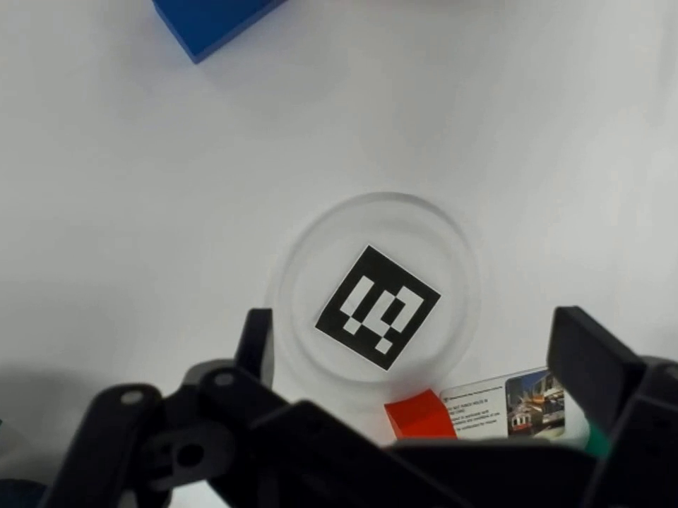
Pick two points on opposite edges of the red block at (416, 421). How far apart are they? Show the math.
Actual size ≈ 3.2 cm
Edge pixels: (393, 430), (447, 411)
Size in pixels = √((447 - 393)² + (430 - 411)²) = 57 px
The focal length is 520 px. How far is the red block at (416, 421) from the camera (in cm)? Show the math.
Distance from the camera = focal length × actual size / size in pixels = 520 × 3.2 / 57 = 29.2 cm
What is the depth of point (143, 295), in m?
0.276
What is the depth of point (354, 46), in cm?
26.6
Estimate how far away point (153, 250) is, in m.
0.271
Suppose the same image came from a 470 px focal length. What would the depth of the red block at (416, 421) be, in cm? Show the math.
Distance from the camera = focal length × actual size / size in pixels = 470 × 3.2 / 57 = 26.4 cm
